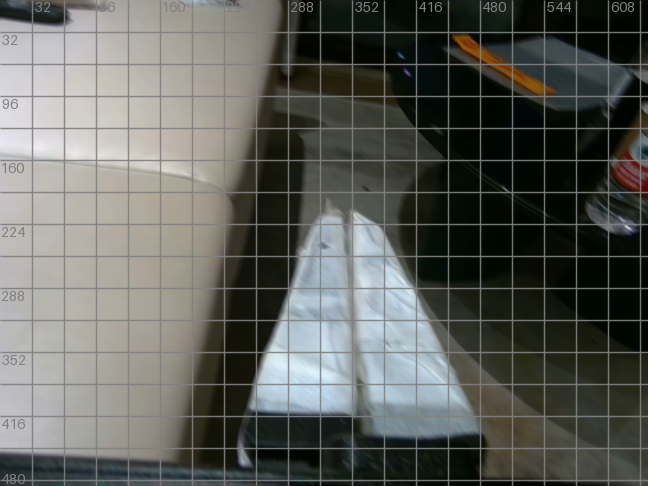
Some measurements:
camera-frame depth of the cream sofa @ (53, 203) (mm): 437
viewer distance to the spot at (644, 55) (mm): 784
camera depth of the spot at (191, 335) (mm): 358
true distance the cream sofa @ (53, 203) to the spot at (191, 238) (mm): 147
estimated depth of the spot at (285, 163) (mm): 1327
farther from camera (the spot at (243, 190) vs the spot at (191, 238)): spot at (243, 190)
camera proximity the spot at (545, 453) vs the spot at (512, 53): spot at (545, 453)
